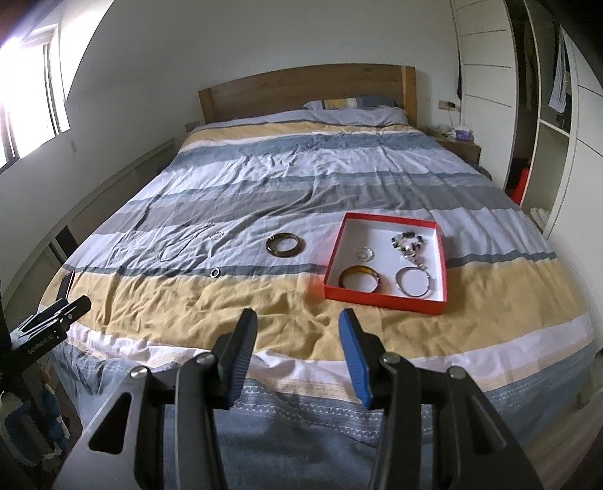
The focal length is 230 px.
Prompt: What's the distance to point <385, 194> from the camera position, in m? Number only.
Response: 0.599

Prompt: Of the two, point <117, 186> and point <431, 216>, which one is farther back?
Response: point <117, 186>

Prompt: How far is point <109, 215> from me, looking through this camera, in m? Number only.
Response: 1.265

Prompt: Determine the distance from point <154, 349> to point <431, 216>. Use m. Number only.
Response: 0.652

